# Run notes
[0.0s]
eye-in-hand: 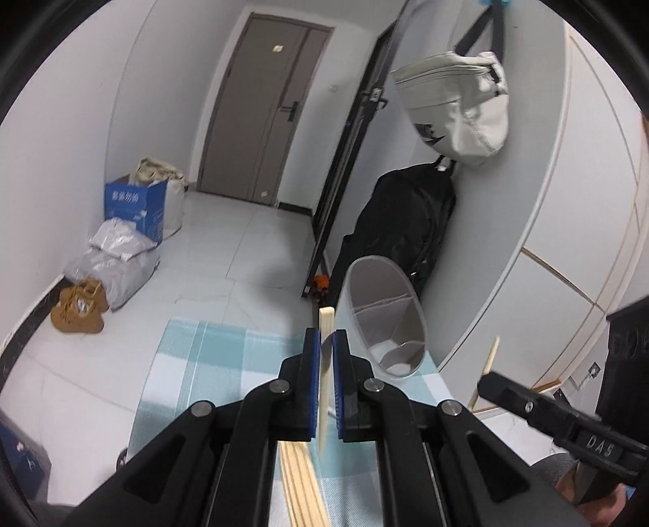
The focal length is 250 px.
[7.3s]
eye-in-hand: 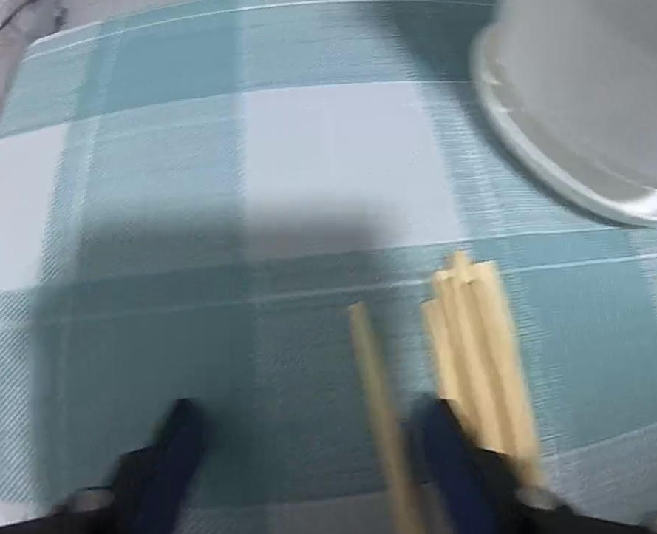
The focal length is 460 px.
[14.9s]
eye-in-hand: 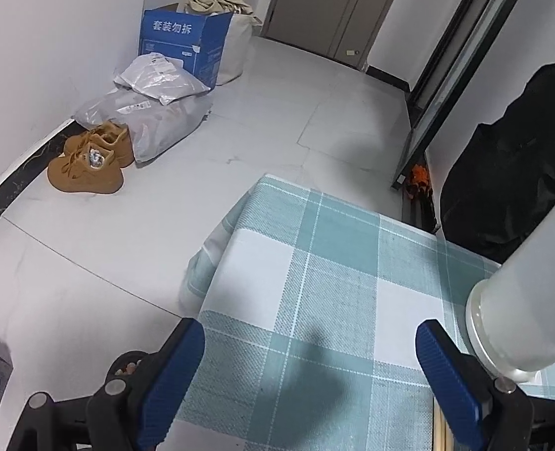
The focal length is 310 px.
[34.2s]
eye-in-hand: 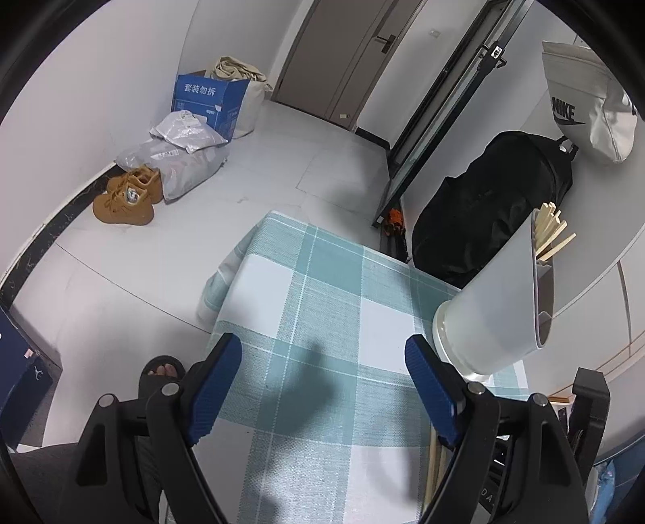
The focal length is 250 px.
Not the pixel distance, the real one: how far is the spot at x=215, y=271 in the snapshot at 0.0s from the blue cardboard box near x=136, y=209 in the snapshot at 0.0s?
Roughly 53.1 cm.

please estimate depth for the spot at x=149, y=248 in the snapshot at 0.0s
Depth: 96.4 cm.

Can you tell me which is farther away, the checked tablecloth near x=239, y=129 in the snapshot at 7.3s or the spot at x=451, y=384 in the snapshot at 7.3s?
Farther: the checked tablecloth near x=239, y=129 in the snapshot at 7.3s

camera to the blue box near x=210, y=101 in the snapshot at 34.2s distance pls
The blue box near x=210, y=101 in the snapshot at 34.2s sits about 81.1 cm away.

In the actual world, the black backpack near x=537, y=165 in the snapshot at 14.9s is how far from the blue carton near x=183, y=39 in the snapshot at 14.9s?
Close to 113.0 cm.

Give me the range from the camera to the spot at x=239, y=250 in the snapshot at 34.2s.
The camera is 34.0 cm from the spot at x=239, y=250 in the snapshot at 34.2s.

